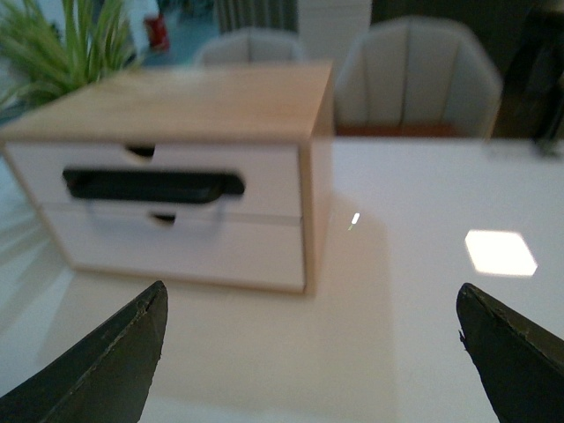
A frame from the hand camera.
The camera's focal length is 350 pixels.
Which one is closer up, the point at (x=309, y=198) or the point at (x=65, y=29)?
A) the point at (x=65, y=29) B) the point at (x=309, y=198)
B
Work out how far the point at (x=34, y=159) is from the camera's viewpoint.
A) 15 inches B) 9 inches
A
Of the point at (x=171, y=197) and the point at (x=24, y=259), is the latter farther from the camera?
A) Yes B) No
A
Of the two, the point at (x=175, y=250) and the point at (x=210, y=393), which one is farther back?
A) the point at (x=175, y=250) B) the point at (x=210, y=393)
A
The point at (x=65, y=29) and the point at (x=34, y=159): distance?
A) 20 inches B) 14 inches
B
